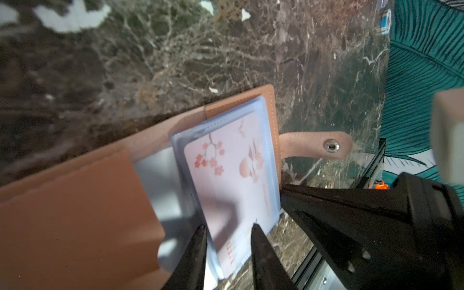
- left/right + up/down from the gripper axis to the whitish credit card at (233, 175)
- Right by 0.5 cm, up by 2.6 cm.
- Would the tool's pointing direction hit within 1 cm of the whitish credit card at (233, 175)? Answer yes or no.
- No.
